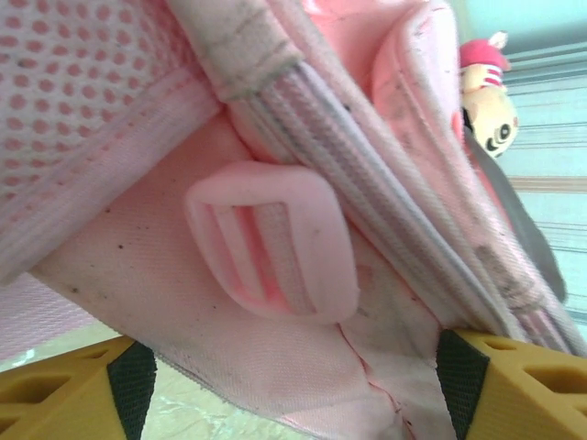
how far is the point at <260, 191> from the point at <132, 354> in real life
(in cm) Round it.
5 cm
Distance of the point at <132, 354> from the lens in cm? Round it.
8 cm
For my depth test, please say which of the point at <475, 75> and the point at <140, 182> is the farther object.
the point at <475, 75>
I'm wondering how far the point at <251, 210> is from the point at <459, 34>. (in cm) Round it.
69 cm
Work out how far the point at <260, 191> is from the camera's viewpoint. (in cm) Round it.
7 cm
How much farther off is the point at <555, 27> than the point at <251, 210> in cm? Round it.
61 cm
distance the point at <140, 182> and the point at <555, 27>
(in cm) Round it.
89 cm
